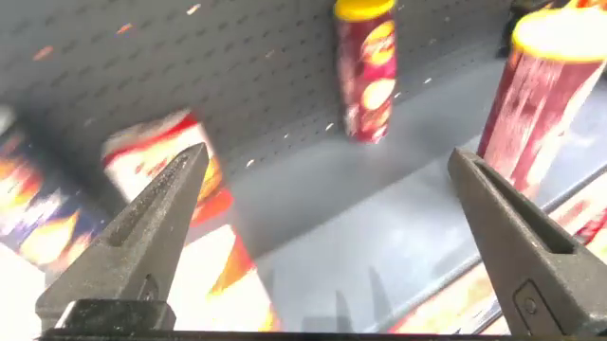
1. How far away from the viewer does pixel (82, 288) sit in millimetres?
65 mm
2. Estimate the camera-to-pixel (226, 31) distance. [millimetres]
367 mm
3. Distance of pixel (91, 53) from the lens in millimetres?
315 mm
